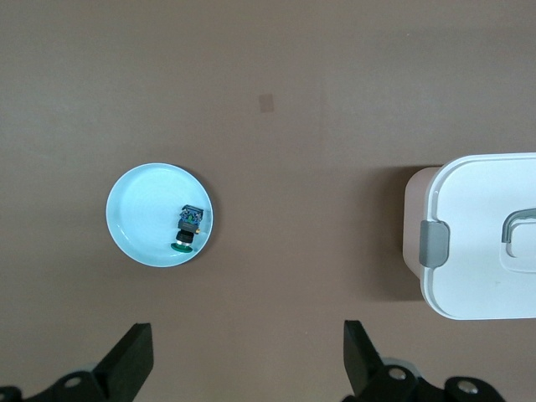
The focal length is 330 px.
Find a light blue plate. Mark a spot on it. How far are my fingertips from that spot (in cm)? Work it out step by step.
Where the fingertips would meet: pixel (250, 327), depth ≈ 16.4 cm
Light blue plate: pixel (147, 198), depth ≈ 57.3 cm
Forward = object depth − fingertip depth = 57.3 − 16.4 = 40.9 cm
Right of the fingertips ≈ -20.7 cm
Down from the fingertips ≈ -7.2 cm
Total distance = √(forward² + right² + down²) = √(40.9² + (-20.7)² + (-7.2)²) = 46.4 cm
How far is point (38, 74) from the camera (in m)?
0.54
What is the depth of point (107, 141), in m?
0.56
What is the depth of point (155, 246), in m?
0.58
